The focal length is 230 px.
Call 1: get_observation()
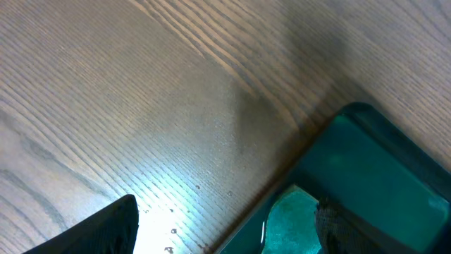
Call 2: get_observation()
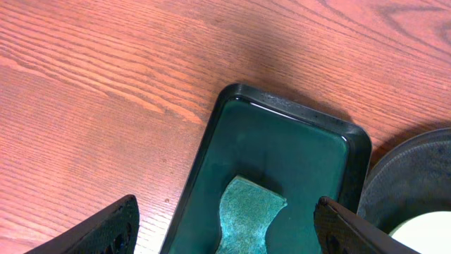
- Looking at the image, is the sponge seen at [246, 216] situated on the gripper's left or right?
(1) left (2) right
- (2) right
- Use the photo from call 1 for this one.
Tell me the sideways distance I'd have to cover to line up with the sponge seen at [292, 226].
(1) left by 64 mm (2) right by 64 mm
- (2) right by 64 mm
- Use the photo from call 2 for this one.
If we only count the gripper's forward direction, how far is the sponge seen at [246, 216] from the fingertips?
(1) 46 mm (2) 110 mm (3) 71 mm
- (2) 110 mm
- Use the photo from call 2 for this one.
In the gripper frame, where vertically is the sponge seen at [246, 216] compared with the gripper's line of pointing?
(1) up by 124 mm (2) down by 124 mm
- (2) down by 124 mm
